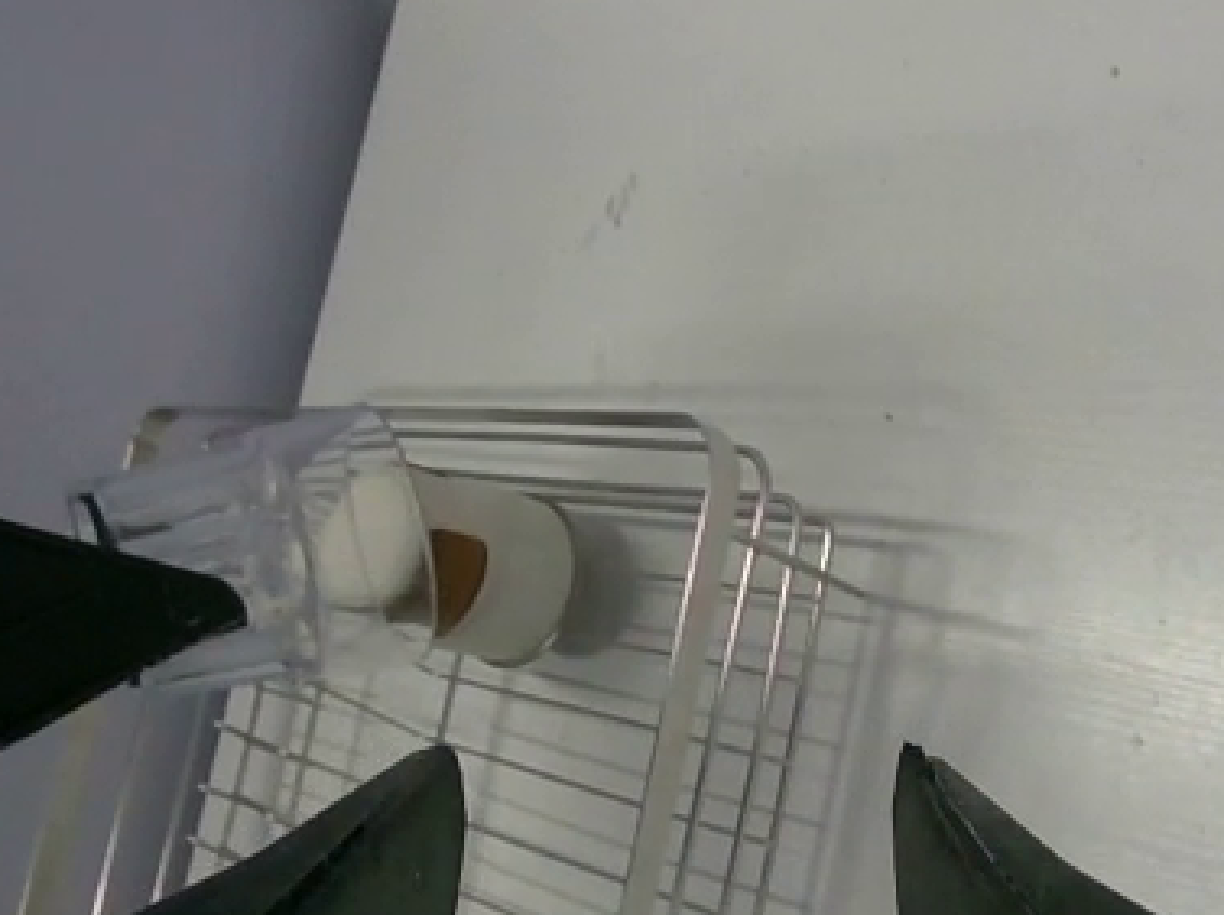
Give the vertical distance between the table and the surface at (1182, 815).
It's 0.00 m up.
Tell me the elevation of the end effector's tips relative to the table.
The tips are 0.28 m up.
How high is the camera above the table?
The camera is at 0.39 m.
